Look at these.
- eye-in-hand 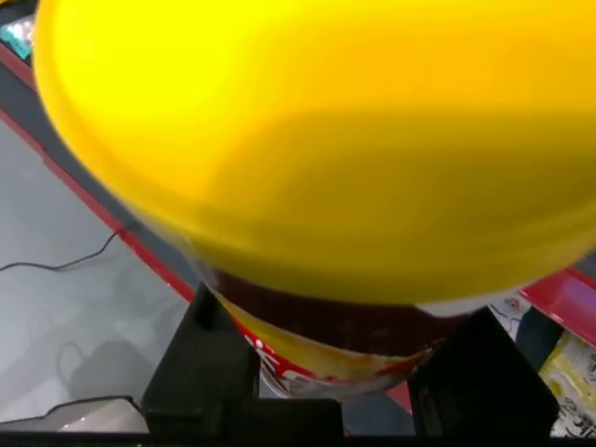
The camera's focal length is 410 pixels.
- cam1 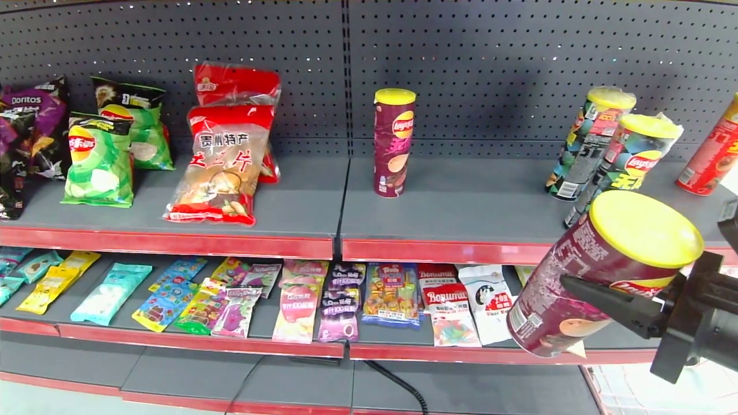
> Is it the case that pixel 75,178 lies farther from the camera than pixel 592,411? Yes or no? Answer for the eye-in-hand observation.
Yes.
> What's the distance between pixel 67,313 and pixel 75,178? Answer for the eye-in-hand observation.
Around 0.42 m.
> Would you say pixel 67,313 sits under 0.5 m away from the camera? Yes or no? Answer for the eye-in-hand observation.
No.
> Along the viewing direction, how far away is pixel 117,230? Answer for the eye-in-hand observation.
Around 1.24 m.
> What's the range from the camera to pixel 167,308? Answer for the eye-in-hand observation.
Around 1.21 m.
